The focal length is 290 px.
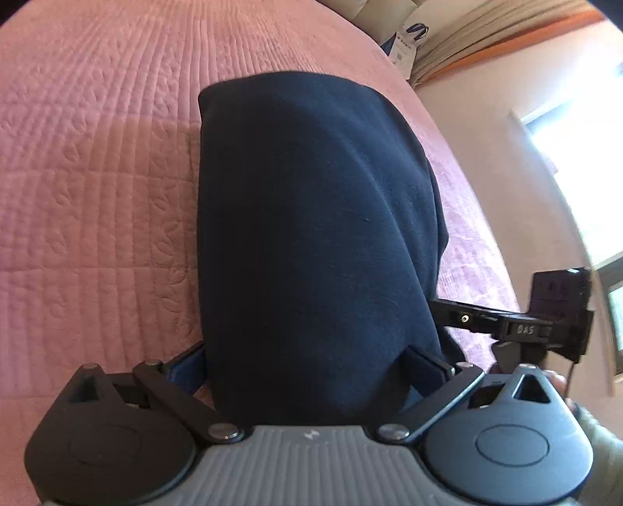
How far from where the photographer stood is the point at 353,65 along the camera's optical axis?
0.66 m

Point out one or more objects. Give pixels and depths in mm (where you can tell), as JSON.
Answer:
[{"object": "pink quilted bedspread", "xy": [97, 195], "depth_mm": 163}, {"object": "bag", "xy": [405, 43], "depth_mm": 1366}, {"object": "dark navy garment", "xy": [312, 214], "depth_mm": 142}, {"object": "bright window", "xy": [576, 156]}]

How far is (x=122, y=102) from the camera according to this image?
198 millimetres

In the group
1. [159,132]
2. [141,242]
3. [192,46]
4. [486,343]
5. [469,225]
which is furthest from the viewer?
[469,225]

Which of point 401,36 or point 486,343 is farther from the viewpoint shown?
point 401,36

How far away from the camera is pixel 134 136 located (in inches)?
7.70

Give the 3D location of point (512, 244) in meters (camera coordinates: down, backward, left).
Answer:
(-0.163, -1.245, -1.074)

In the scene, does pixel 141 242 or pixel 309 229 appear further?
pixel 141 242

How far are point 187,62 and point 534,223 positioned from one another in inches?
62.17

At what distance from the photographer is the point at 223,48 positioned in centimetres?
32.7

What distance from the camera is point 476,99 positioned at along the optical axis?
1.29 m

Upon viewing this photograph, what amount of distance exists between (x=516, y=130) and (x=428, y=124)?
77.7 cm

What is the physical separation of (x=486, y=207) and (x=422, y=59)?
1110mm

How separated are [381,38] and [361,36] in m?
0.31

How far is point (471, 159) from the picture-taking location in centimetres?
138.1

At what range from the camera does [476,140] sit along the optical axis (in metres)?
1.34

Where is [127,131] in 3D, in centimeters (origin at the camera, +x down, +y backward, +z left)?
(-12.4, -19.3, 15.6)

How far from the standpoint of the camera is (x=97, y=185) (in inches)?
6.49
